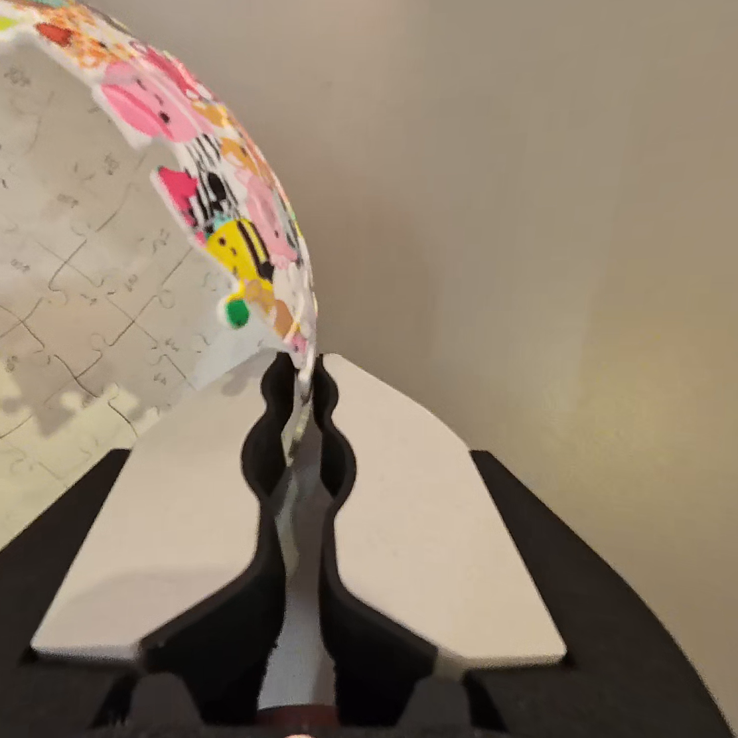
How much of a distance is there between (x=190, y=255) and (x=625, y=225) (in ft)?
0.445

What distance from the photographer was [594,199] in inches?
7.33

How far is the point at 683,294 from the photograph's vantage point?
6.81 inches

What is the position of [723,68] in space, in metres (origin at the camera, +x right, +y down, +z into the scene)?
(0.112, -0.095, 0.196)

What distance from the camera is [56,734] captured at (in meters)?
0.049

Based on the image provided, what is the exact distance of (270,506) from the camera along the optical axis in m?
0.163

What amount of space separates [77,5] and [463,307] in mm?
127

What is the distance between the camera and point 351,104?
0.688ft

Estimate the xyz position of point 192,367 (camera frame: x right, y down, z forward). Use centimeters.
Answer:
(-5.8, 0.0, 16.8)

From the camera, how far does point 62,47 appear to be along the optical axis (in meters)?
0.075

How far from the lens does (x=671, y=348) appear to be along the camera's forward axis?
16.8 cm

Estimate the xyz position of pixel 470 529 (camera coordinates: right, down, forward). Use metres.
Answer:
(0.015, 0.024, 0.080)

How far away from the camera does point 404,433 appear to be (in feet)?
0.325

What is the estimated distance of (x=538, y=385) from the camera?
16.8cm
